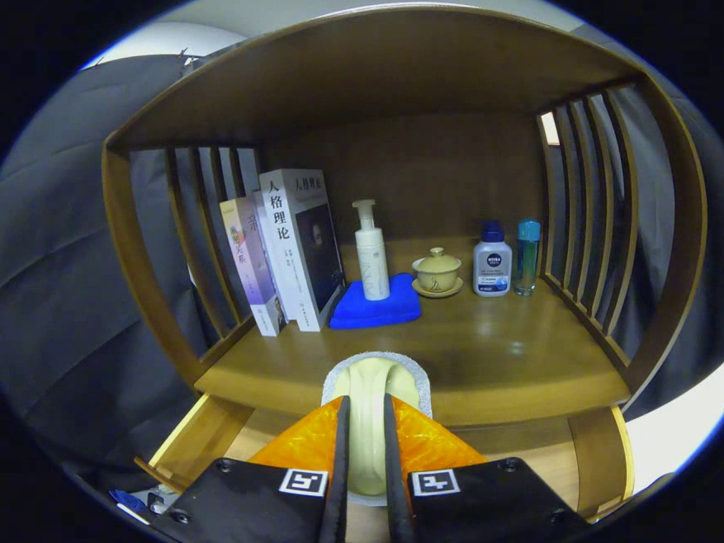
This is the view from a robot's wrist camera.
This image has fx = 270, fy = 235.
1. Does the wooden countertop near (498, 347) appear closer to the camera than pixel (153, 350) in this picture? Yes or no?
Yes.
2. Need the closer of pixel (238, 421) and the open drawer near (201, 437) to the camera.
The open drawer near (201, 437).
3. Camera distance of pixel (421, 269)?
41.8cm.
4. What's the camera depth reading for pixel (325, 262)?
44.0cm.
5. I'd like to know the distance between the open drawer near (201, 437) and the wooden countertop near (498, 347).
40.6cm.
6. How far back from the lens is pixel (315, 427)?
9.6cm.
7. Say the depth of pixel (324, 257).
43.4cm.
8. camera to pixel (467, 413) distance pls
19.9cm.
